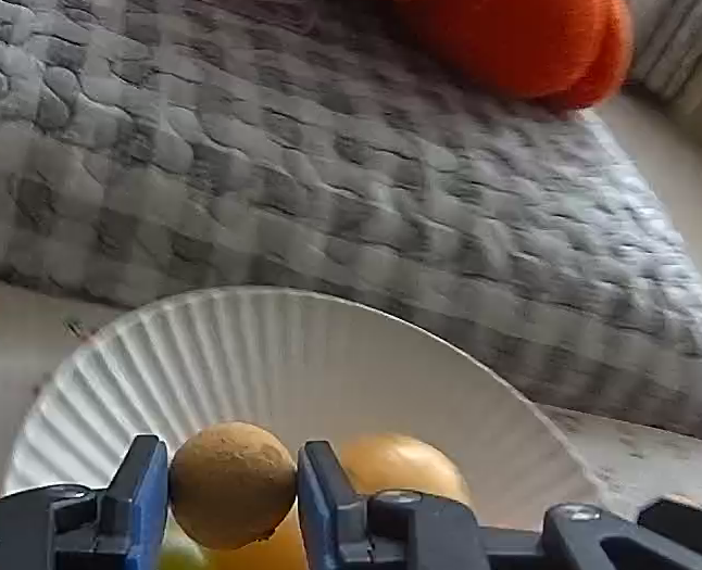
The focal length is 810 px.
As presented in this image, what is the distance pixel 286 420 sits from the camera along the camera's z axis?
0.272 metres

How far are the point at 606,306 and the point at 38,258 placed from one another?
260mm

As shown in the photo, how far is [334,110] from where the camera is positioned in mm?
353

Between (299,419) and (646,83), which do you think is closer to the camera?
(299,419)

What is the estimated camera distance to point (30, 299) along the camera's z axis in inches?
11.11

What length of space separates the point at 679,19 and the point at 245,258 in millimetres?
2192

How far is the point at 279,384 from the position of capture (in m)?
0.275

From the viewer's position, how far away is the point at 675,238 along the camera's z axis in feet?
1.503

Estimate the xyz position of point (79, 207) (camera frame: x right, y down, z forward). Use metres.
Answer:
(-0.097, -0.028, 0.279)

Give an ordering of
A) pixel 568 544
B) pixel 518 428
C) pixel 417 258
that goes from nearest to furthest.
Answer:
pixel 568 544 < pixel 518 428 < pixel 417 258

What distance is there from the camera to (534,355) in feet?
1.207

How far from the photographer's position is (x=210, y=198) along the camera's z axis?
29.9cm

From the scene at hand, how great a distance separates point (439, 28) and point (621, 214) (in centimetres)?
13.8

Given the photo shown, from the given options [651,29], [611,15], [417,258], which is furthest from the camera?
[651,29]

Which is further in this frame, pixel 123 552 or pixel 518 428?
pixel 518 428

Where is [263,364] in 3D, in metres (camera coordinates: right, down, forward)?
(-0.029, 0.027, 0.272)

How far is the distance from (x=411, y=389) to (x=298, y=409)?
4.6 centimetres

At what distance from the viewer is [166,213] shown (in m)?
0.292

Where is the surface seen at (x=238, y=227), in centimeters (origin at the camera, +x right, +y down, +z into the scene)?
(-4.2, -2.2, 30.4)

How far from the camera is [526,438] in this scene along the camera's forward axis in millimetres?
298

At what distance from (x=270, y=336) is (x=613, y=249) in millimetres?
204

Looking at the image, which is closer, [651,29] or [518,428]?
[518,428]

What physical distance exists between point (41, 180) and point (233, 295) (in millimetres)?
80
